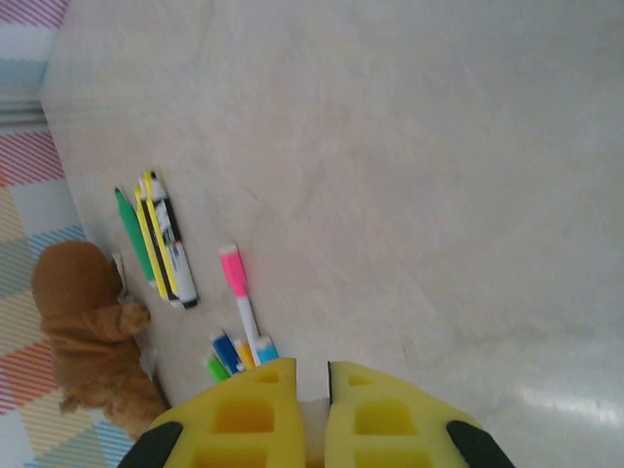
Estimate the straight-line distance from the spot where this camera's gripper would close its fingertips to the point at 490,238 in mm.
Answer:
100

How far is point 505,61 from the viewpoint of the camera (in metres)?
0.132

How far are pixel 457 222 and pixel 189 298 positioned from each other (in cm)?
27.8

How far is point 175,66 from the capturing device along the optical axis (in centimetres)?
28.9

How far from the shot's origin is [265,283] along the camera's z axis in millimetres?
280

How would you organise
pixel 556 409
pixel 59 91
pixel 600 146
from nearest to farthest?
pixel 600 146
pixel 556 409
pixel 59 91

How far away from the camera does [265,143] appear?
0.778 ft

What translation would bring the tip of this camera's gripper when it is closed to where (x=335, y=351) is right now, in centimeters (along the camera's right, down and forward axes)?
(1.7, 3.9, 15.1)

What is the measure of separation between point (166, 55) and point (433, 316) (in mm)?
270

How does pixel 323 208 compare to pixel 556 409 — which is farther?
pixel 323 208

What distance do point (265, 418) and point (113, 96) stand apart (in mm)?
415

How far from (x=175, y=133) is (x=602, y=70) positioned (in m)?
0.287

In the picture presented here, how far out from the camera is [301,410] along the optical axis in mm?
67

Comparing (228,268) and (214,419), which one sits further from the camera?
(228,268)

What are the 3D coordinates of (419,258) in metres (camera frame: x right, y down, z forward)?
(0.053, 0.011, 0.179)

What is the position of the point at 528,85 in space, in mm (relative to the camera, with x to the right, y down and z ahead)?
(75, -51, 129)

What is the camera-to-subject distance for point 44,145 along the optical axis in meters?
0.669

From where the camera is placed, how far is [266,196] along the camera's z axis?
251mm

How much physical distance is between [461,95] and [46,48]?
0.562 metres

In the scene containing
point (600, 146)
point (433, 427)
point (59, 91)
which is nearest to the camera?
point (433, 427)

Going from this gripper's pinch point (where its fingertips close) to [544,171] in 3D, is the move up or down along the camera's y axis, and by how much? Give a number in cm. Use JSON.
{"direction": "up", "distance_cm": 5.7}

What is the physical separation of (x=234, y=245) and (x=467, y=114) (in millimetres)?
198

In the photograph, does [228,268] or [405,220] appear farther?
[228,268]

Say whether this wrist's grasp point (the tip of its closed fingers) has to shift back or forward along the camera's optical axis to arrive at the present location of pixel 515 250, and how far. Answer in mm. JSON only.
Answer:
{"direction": "forward", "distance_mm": 54}

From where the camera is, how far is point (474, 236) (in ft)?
0.517

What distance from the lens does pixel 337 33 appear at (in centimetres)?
17.8

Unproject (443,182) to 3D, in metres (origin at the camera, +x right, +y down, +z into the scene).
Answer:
(0.057, -0.022, 0.161)
